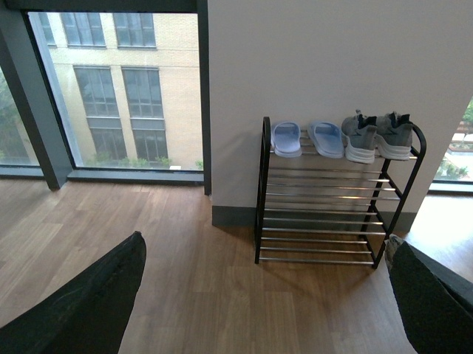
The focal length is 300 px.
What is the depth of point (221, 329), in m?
0.897
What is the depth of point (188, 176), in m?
1.636
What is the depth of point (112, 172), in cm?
166.4
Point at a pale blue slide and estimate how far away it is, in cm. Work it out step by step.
Position in the image: (324, 133)
Endpoints: (311, 139), (341, 139)
Size in the image = 341 - 311 = 30 px
Actual size ≈ 9.3 cm
Distance from the camera = focal length · actual size / size in the image = 300 · 9.3 / 30 = 93.0 cm
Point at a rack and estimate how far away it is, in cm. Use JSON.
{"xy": [342, 209], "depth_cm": 125.8}
